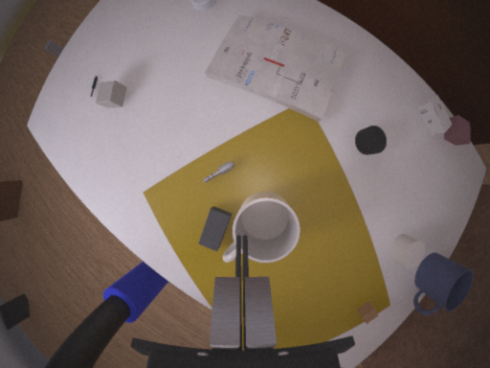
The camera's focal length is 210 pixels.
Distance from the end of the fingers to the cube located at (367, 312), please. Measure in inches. 12.7 inches from the fingertips.
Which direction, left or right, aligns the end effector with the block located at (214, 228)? Left, judging by the image.
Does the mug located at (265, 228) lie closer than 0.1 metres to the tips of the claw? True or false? False.
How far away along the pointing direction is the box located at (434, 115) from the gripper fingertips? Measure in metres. Close to 0.161 metres.
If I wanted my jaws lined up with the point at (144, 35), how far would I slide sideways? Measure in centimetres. My estimate is 19.3 centimetres to the left.
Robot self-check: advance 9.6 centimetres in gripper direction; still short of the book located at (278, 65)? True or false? True.
